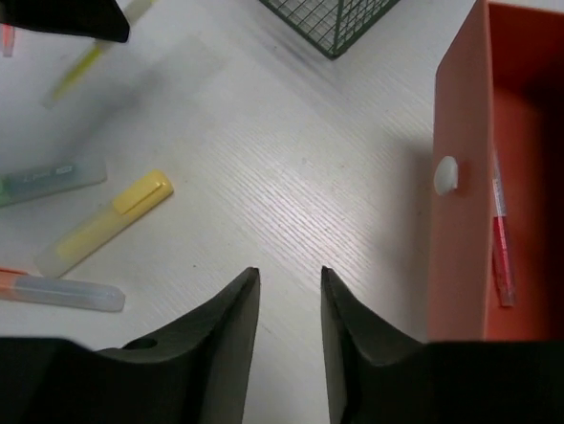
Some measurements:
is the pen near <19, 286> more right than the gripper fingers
no

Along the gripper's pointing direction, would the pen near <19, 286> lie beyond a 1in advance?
yes

